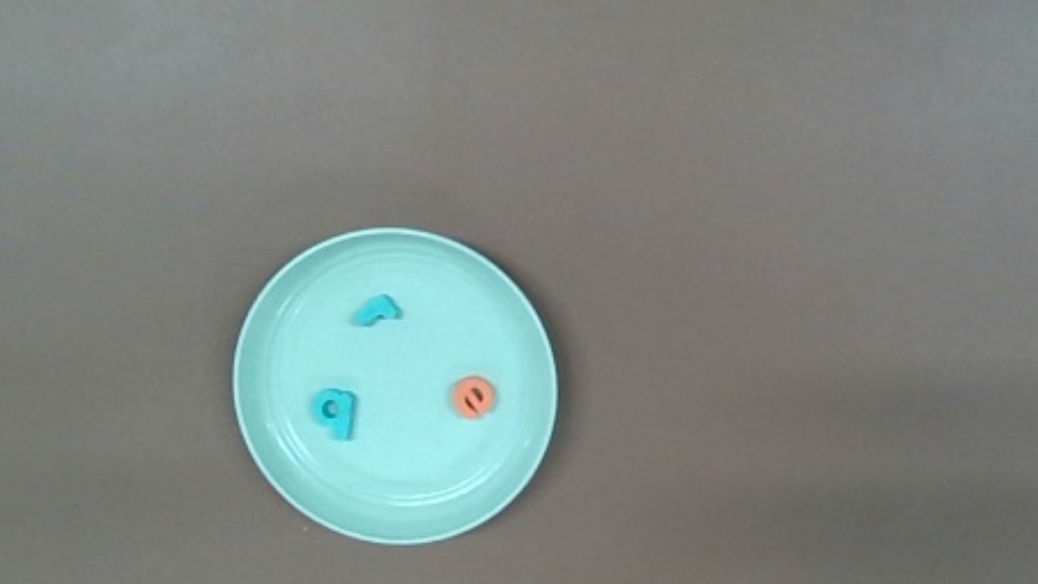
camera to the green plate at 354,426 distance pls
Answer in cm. around 57.0 centimeters
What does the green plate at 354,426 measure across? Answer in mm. around 198 millimeters
